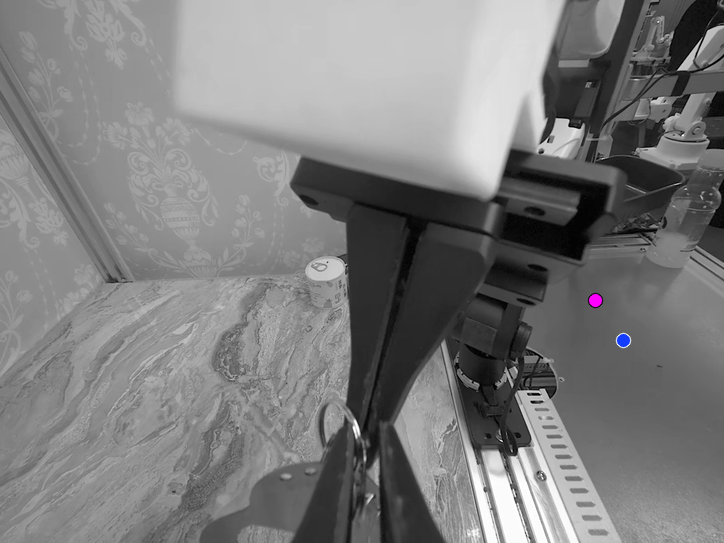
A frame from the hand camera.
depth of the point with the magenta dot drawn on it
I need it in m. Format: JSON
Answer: {"estimate_m": 0.543}
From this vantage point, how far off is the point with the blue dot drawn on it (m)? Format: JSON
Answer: {"estimate_m": 0.473}
